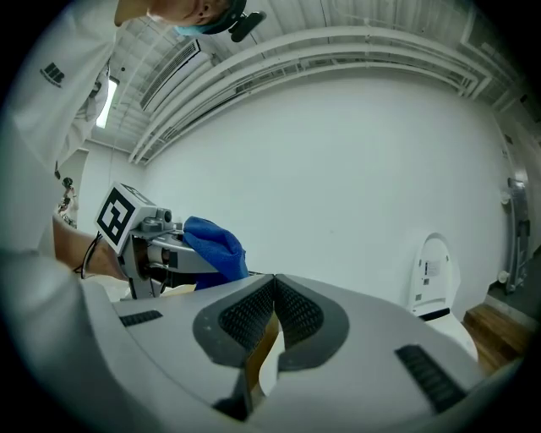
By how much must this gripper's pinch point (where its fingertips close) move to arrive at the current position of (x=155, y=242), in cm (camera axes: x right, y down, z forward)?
(-14.5, -1.5, 2.3)

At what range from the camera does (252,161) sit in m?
1.125

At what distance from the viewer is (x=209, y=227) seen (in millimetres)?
164

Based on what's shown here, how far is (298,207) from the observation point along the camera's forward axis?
0.937 metres

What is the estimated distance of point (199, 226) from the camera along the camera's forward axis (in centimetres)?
16.4

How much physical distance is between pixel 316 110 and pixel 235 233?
135.8 cm

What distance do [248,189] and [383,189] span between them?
1073mm

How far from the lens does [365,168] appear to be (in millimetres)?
781

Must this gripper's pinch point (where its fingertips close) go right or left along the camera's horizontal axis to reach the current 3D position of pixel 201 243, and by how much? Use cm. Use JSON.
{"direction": "left", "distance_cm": 8.3}

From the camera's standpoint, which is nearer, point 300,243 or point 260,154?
point 300,243

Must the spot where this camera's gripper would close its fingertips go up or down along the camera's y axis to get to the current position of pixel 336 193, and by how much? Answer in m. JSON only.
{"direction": "up", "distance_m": 0.193}

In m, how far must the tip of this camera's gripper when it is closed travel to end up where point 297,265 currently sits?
0.880

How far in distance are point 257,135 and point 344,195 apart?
38.07 inches

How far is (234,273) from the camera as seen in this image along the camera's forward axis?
14.0 cm

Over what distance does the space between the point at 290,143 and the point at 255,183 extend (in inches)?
18.01

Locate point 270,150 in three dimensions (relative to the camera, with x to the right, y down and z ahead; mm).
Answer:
(-13, -559, 1067)

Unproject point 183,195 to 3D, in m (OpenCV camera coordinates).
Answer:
(-1.173, -0.226, 1.484)

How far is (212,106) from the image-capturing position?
1.352 m

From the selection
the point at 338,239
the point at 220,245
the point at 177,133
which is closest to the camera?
the point at 220,245

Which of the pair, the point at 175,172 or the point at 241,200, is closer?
the point at 241,200

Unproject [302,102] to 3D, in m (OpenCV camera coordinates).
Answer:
(0.291, -1.075, 0.999)

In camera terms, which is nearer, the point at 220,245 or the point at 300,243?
the point at 220,245

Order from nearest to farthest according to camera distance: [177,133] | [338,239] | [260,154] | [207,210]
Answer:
[338,239] → [260,154] → [207,210] → [177,133]

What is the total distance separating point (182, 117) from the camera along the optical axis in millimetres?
1399

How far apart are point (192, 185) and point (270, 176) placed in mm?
1062

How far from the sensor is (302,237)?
2.973 feet

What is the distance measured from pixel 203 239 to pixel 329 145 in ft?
3.514
